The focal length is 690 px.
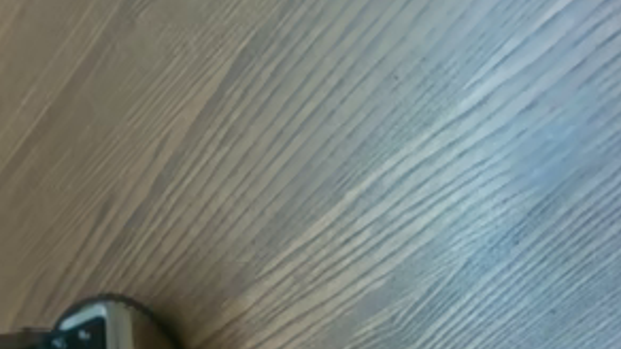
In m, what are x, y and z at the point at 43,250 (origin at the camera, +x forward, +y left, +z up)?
(0.541, 0.220, -0.063)

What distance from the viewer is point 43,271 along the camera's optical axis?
542mm

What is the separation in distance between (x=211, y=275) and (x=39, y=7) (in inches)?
10.45

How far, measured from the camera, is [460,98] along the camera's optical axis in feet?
1.380

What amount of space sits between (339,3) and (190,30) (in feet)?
0.364

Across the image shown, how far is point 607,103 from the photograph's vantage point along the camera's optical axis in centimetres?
39.4

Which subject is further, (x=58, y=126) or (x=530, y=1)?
(x=58, y=126)

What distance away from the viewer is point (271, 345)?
1.533 feet

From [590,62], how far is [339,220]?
0.164m

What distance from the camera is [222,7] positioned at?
1.563ft

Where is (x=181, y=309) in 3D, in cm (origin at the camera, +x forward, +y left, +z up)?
(49.3, 9.4, -9.8)

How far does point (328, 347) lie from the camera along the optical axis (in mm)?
453

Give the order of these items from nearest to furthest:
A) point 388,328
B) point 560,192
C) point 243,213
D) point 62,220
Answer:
point 560,192
point 388,328
point 243,213
point 62,220

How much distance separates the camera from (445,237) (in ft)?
1.395

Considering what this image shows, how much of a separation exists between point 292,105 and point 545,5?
0.512 ft

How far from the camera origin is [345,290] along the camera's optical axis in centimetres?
44.8

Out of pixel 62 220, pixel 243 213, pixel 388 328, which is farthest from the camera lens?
pixel 62 220

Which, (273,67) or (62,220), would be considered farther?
(62,220)

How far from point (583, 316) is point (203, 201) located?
0.242m

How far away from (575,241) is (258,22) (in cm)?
23.2

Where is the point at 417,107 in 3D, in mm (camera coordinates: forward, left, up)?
(429, -61, 40)

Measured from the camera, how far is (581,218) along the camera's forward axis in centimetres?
39.9
